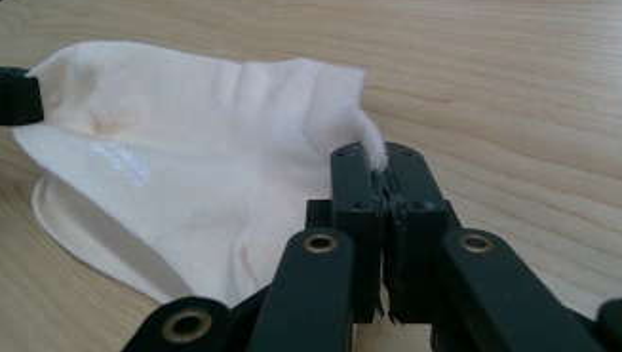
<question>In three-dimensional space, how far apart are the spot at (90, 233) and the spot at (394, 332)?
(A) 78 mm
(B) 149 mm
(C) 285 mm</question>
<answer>B</answer>
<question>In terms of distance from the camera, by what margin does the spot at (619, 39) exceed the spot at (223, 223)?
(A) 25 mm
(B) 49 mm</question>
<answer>A</answer>
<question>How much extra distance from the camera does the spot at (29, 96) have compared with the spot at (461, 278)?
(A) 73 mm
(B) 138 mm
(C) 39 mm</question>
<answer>B</answer>
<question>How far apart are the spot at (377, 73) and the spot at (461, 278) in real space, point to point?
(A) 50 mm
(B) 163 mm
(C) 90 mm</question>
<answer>B</answer>
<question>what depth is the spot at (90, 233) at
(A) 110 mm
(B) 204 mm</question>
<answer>B</answer>
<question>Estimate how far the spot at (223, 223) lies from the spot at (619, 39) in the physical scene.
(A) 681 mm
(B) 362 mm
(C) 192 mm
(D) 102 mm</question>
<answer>C</answer>
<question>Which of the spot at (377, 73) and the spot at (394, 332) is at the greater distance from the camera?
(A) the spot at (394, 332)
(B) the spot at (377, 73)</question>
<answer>B</answer>
